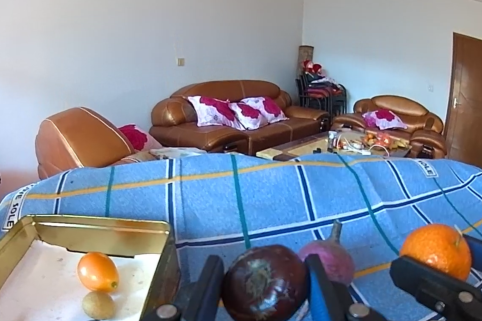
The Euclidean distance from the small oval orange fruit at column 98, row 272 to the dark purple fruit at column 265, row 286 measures 16 cm.
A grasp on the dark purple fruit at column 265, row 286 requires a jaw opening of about 4 cm.
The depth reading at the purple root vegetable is 20 cm.
